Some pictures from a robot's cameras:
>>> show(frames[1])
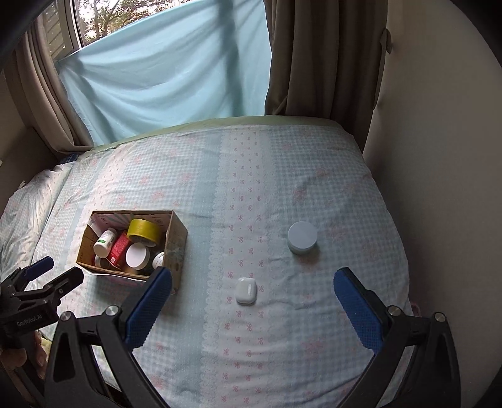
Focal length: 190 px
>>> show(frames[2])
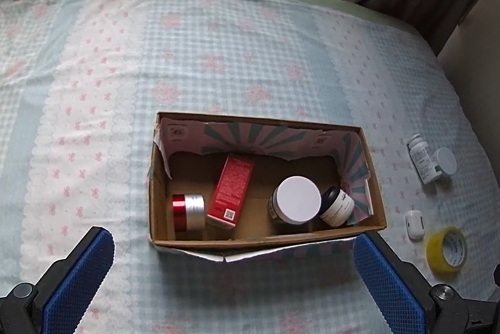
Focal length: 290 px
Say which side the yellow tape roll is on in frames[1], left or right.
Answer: Left.
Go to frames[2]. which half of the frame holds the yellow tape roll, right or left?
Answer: Right.
